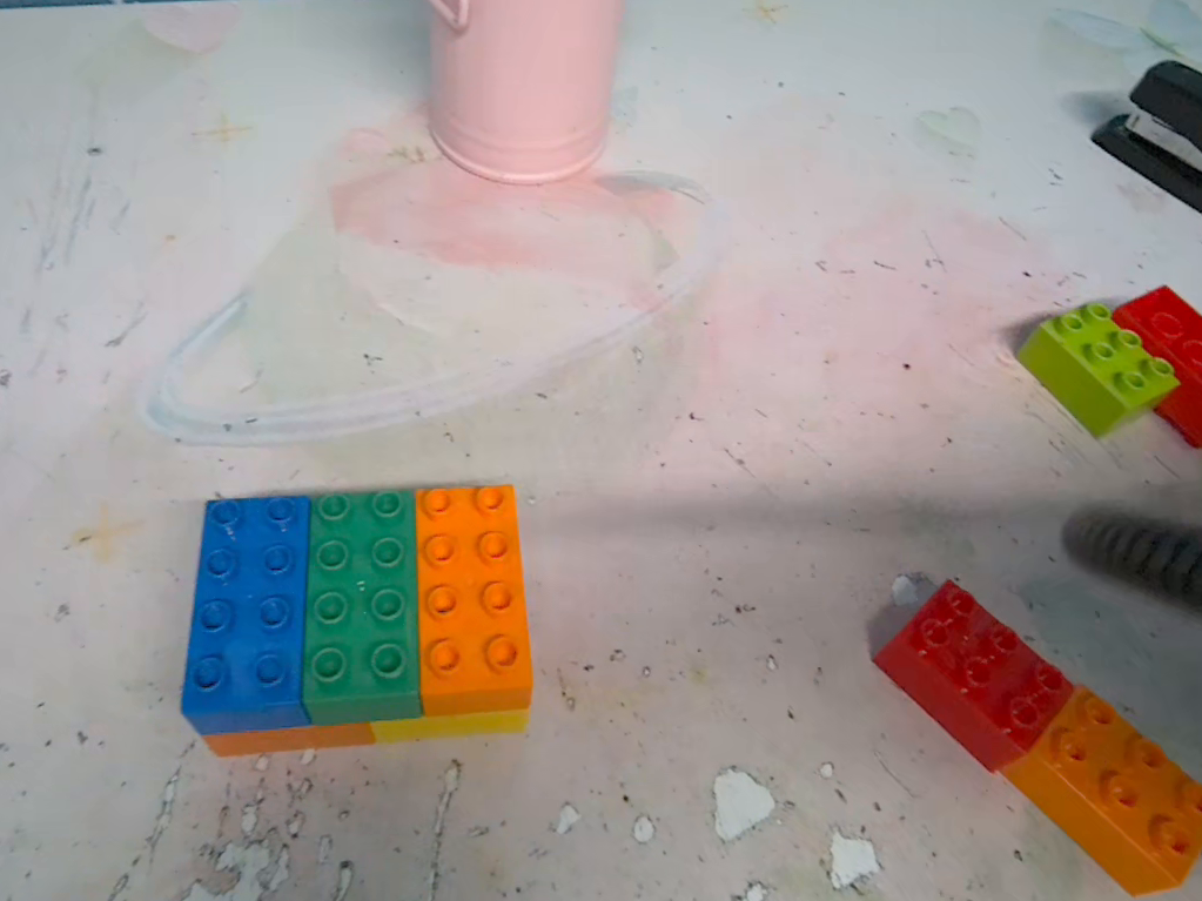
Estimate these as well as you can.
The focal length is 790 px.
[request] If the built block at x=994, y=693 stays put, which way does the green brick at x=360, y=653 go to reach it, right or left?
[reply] Right
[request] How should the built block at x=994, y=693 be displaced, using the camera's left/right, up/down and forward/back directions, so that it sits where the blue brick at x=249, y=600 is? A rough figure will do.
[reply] 0.23 metres to the left, 0.03 metres up and 0.02 metres back
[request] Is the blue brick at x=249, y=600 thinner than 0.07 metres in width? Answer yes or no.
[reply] Yes
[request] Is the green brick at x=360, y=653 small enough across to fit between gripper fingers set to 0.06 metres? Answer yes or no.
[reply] Yes
